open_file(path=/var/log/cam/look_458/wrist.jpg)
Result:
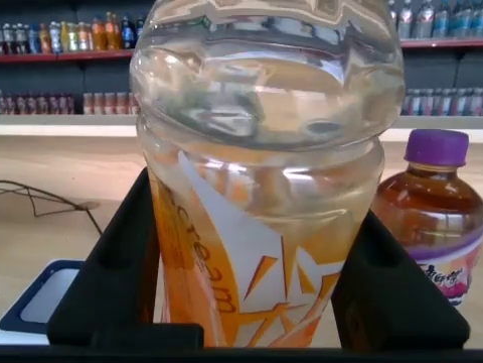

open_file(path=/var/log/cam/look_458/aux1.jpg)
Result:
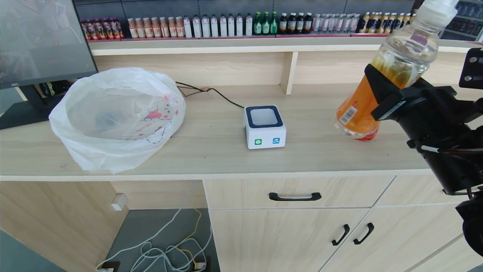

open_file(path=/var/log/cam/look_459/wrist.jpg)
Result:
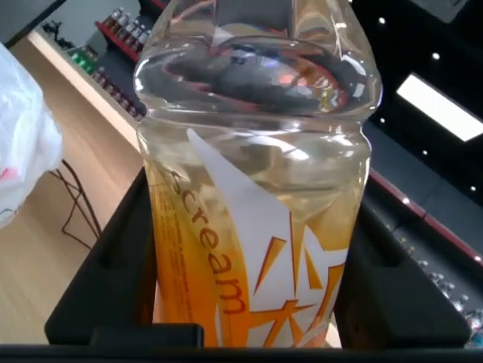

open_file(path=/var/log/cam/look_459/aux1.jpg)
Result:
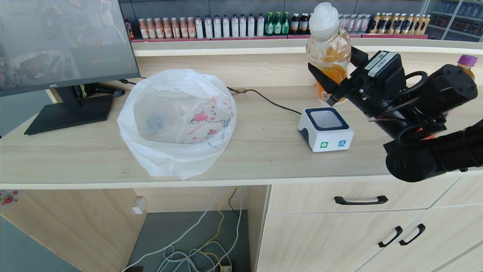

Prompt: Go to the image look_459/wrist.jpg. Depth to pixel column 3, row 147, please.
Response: Around 1.1 feet.

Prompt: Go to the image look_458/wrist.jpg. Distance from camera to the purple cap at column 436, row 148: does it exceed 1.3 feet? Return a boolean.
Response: false

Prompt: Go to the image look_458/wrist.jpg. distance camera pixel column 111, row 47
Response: Around 6.3 feet.

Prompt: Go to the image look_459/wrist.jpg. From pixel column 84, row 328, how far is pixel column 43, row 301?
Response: approx 1.0 feet

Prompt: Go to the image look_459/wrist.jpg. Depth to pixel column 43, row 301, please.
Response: Its depth is about 1.0 feet.

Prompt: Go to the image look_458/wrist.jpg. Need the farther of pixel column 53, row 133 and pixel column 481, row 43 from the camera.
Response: Pixel column 481, row 43 is the more distant one.

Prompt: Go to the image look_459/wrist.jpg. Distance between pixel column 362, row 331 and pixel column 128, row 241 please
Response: It comes to 0.2 feet.

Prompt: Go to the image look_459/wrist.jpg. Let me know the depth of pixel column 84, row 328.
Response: 0.2 feet from the camera.

